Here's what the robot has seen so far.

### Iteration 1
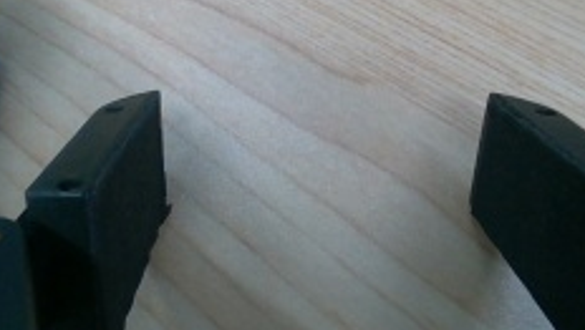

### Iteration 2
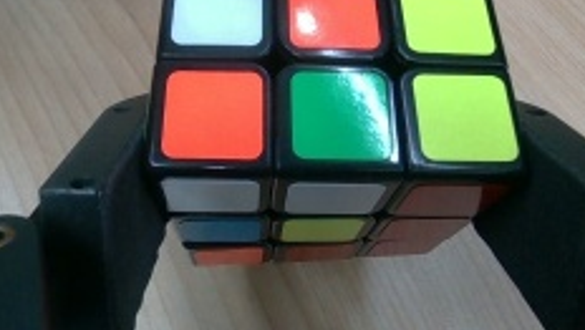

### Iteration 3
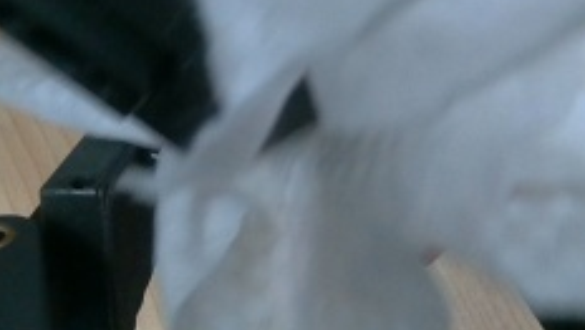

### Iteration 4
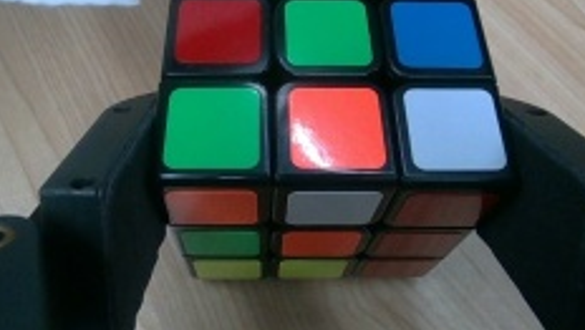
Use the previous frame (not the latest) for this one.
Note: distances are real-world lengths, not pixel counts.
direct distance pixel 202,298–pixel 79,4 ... 3.2 centimetres
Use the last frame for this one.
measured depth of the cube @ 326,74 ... 7.9 centimetres
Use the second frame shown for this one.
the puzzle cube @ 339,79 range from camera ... 7.5 centimetres
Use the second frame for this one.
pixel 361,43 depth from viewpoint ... 7.7 centimetres
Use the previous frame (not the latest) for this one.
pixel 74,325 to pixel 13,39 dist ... 3.7 centimetres
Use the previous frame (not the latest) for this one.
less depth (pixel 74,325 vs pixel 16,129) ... pixel 74,325
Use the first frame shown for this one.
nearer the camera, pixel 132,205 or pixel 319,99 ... pixel 132,205
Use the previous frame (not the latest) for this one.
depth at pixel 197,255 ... 5.9 centimetres
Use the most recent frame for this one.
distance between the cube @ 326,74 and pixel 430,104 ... 1.5 centimetres
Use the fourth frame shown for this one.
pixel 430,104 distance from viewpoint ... 7.7 centimetres
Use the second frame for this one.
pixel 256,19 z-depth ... 7.6 centimetres
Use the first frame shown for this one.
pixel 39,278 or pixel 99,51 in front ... pixel 39,278
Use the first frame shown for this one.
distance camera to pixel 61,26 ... 12.1 centimetres
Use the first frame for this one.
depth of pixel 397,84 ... 11.8 centimetres
